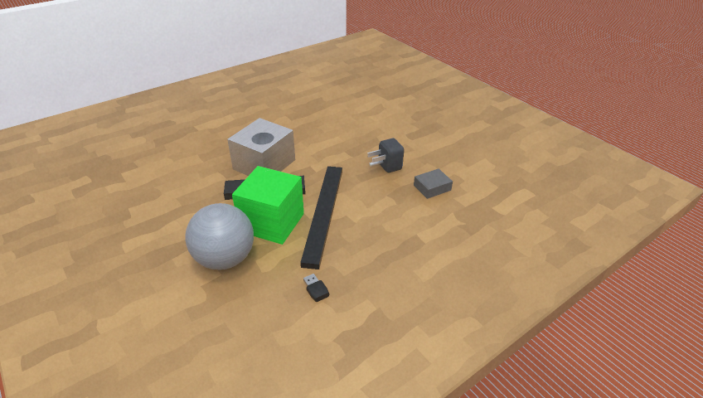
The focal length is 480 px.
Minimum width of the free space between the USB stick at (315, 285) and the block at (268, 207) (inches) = 2.3
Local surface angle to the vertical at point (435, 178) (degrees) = 90
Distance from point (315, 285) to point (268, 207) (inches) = 3.7
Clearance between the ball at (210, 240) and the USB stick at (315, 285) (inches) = 2.4
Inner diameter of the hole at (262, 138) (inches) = 1.1
